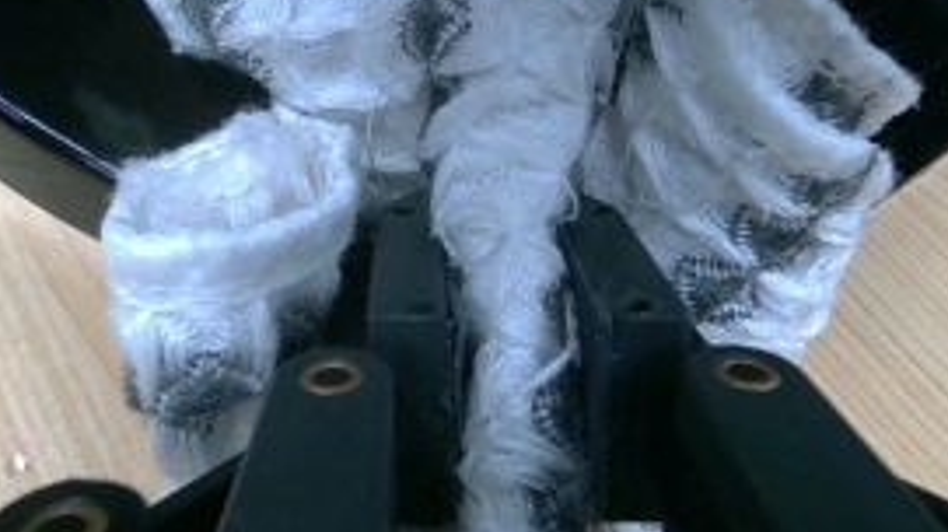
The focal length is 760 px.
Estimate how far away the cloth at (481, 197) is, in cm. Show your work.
True size ≈ 8.7 cm
Endpoints: (117, 197), (879, 197)
Size in the image = 879 - 117 = 762 px
Depth = focal length × true size / size in the image = 760 × 8.7 / 762 = 8.7 cm
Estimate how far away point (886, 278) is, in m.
0.155
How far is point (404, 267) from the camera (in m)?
0.082
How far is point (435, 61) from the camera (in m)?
0.093
